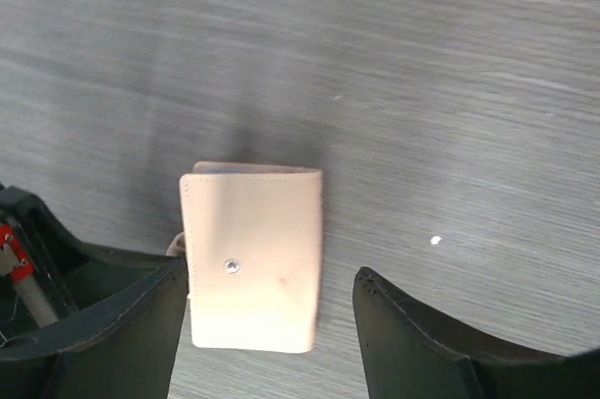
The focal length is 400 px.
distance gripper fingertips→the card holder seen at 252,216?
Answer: 2.7 inches
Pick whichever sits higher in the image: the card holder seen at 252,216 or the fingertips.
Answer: the card holder seen at 252,216
